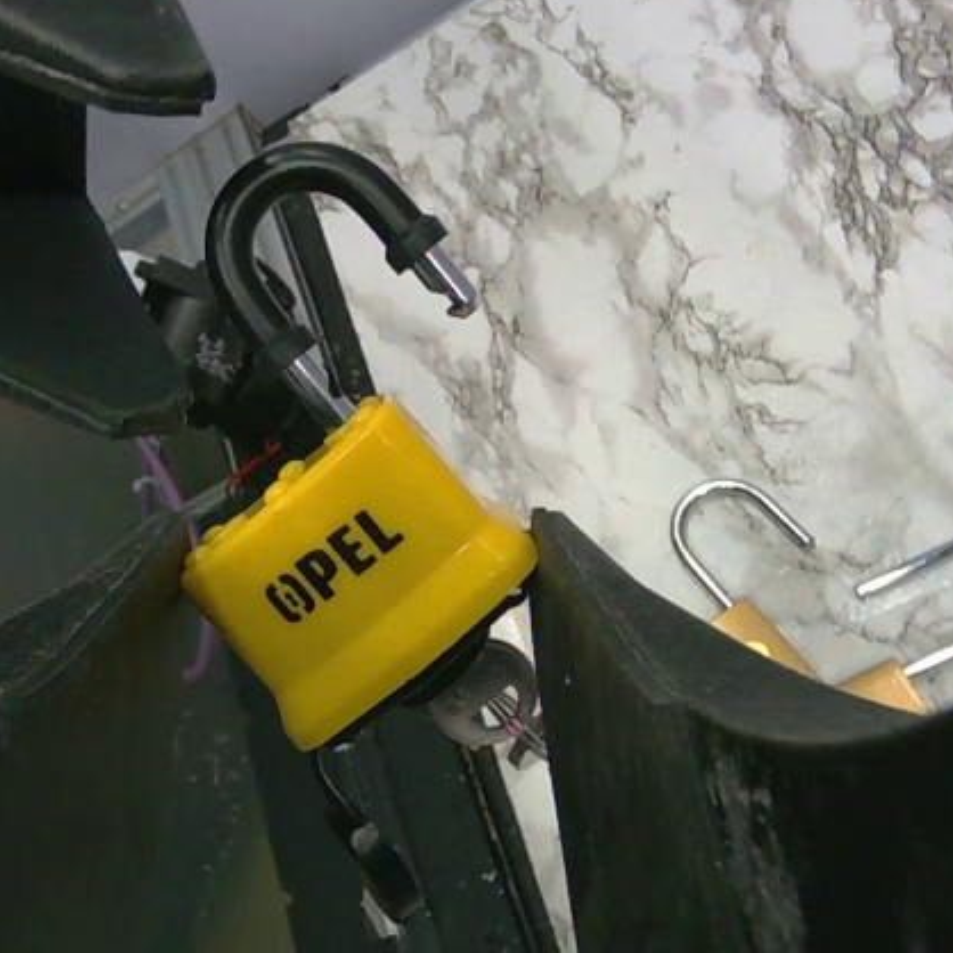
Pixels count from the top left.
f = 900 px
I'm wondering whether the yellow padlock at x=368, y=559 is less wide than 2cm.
no
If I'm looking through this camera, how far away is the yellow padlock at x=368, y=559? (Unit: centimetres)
That's 13.0cm.
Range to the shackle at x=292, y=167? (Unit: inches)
5.4in from the camera.
